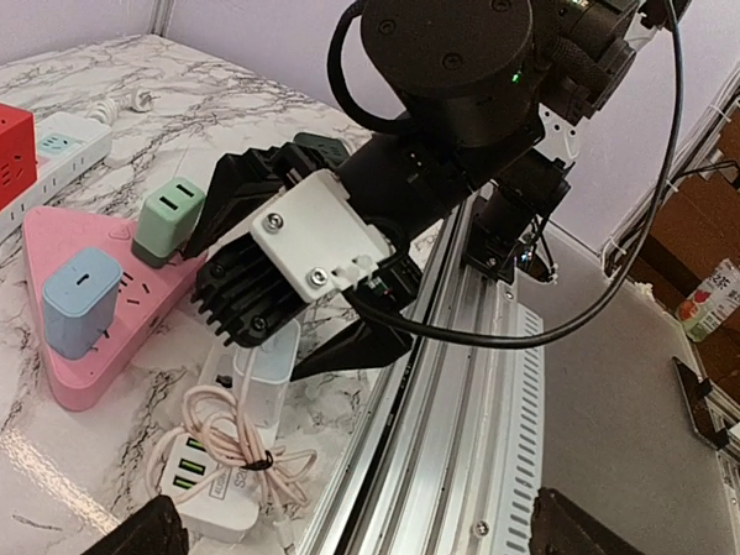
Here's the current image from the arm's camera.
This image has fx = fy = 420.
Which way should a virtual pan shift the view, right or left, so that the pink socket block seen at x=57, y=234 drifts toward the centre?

left

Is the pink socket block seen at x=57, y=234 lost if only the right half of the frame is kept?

yes

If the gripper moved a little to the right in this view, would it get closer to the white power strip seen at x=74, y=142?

no

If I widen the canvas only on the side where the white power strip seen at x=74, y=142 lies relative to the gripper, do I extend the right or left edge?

left

